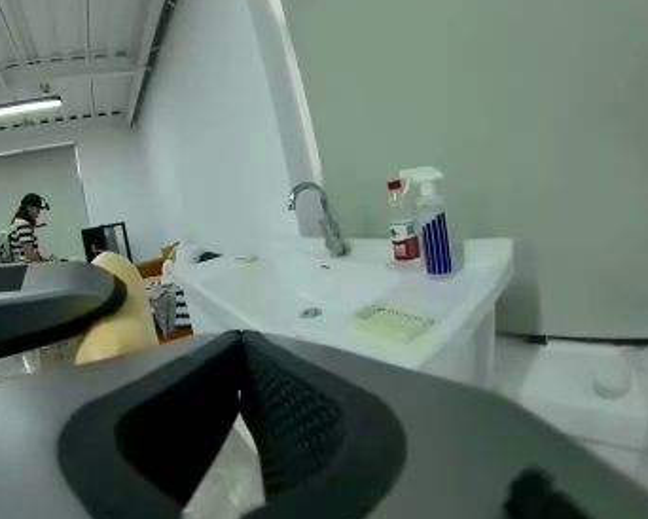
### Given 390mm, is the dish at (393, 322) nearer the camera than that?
No.

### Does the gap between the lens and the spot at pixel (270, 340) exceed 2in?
Yes.

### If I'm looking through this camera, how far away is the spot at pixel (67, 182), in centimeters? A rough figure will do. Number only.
303

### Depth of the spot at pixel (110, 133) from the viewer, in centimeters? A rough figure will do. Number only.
328

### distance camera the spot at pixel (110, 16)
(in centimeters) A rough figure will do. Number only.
142

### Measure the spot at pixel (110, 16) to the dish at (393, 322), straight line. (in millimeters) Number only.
3013

